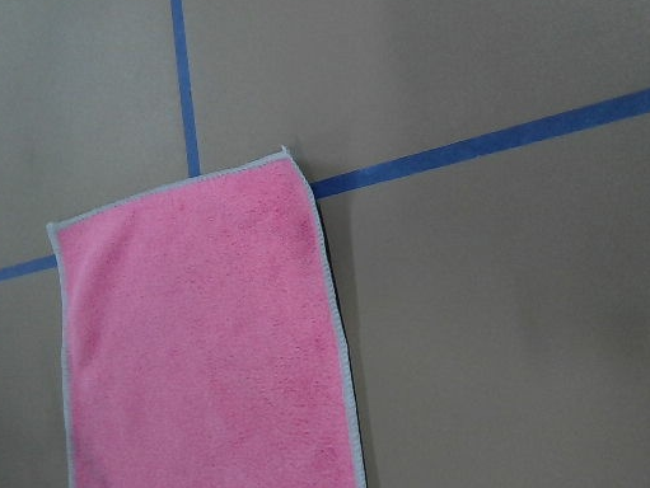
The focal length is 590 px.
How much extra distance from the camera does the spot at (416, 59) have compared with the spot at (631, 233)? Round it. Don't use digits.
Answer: Two inches.
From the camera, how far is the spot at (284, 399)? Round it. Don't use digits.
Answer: Thirteen inches.
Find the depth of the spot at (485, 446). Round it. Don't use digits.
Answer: Eleven inches.
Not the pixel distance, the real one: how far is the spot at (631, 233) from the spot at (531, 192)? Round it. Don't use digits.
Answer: Two inches.
